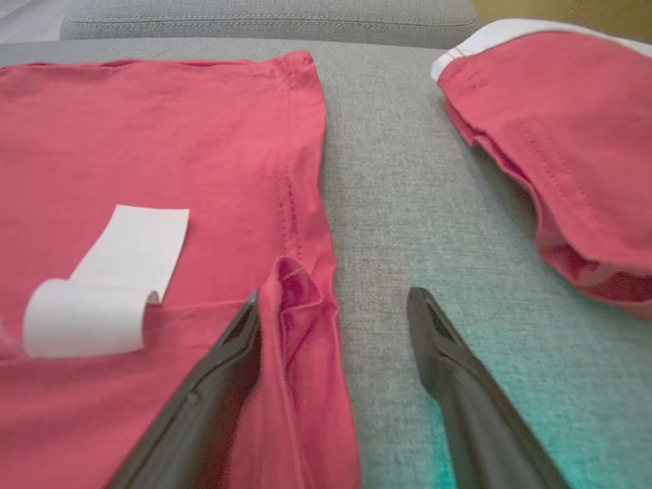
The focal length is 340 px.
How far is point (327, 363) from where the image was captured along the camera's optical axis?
0.278ft

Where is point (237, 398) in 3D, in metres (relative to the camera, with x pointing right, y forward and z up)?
(-0.021, 0.075, -0.036)

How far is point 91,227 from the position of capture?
0.367ft

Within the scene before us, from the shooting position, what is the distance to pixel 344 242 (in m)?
0.114

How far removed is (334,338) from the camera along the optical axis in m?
0.088

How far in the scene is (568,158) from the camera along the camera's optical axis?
111 millimetres

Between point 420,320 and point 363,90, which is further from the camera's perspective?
point 363,90

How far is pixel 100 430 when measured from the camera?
0.073 meters

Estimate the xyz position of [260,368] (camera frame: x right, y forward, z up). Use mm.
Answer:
(-17, 84, -32)

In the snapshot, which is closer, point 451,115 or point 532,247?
point 532,247

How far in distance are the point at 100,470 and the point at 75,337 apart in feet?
0.102

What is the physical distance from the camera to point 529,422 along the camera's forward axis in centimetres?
8.0

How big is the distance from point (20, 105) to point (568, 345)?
0.237m

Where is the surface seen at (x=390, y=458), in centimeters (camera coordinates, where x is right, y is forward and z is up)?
(1.5, 7.4, -5.0)

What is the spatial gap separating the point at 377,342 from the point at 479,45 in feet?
0.516

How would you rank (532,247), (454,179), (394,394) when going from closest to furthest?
1. (394,394)
2. (532,247)
3. (454,179)

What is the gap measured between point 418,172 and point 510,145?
0.034m

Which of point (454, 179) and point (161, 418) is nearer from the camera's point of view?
point (161, 418)

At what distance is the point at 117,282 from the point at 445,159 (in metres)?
0.132

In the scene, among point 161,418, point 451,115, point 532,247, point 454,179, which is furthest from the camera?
point 451,115

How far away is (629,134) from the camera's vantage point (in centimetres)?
11.3

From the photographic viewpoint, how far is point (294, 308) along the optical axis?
9.3cm

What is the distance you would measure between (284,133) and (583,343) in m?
0.131
